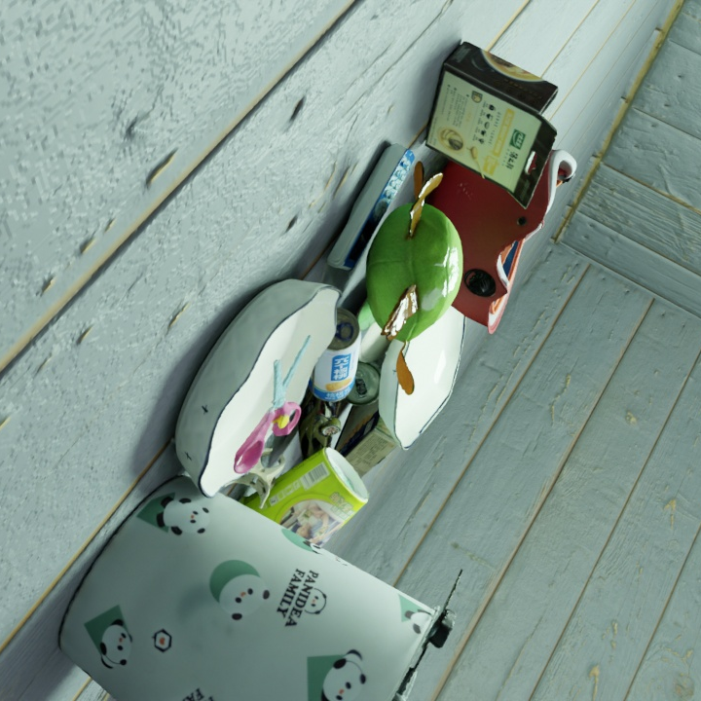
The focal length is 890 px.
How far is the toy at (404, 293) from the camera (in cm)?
85.3
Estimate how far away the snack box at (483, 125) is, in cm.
86.1
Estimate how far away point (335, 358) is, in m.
0.921
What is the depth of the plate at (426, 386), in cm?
112.8
